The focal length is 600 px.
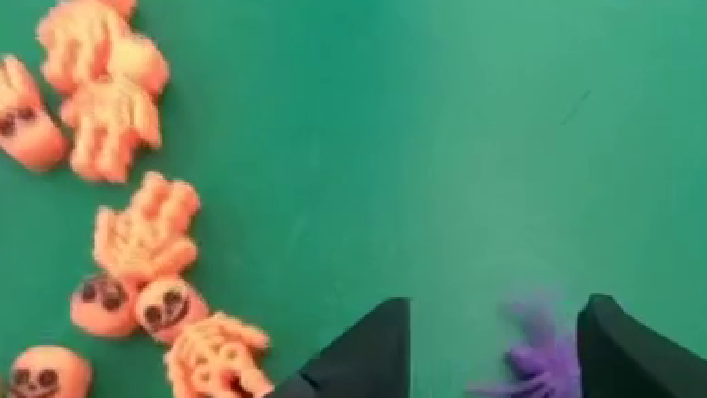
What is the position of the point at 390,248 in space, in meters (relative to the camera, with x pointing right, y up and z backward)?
(0.009, -0.012, -0.139)

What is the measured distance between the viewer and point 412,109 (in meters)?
0.15

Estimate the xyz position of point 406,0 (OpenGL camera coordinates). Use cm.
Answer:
(1.5, 5.5, -16.8)

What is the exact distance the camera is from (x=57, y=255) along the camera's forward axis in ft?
0.46

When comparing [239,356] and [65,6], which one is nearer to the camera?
[239,356]

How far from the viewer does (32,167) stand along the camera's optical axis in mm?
148

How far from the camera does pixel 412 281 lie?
13.6cm

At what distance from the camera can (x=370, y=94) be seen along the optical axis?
0.512ft

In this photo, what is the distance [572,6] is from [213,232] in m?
0.11

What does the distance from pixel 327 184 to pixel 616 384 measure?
8.4 cm

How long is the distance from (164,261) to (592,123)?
0.354 ft

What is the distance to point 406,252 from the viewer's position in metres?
0.14

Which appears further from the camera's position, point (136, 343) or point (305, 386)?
point (136, 343)

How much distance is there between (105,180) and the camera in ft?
0.48

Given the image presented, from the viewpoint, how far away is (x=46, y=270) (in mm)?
140

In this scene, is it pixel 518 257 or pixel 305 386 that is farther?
pixel 518 257

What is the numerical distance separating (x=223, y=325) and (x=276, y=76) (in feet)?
0.22

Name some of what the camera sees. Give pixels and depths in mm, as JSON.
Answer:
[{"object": "small purple spider", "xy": [537, 371], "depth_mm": 125}]
